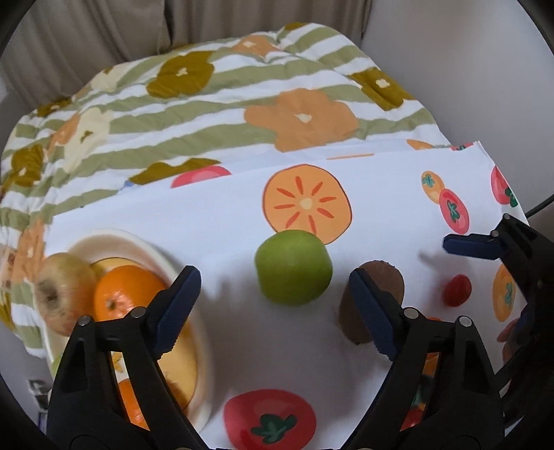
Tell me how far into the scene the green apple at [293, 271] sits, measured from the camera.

4.9 in

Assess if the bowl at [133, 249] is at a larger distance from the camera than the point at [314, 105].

no

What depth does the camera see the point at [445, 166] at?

9.1 in

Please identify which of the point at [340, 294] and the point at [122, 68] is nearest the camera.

the point at [340, 294]

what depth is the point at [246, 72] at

20.8 in

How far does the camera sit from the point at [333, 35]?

24.8 in

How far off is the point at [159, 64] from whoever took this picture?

23.3 in

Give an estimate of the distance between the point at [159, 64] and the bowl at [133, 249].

32.6 in

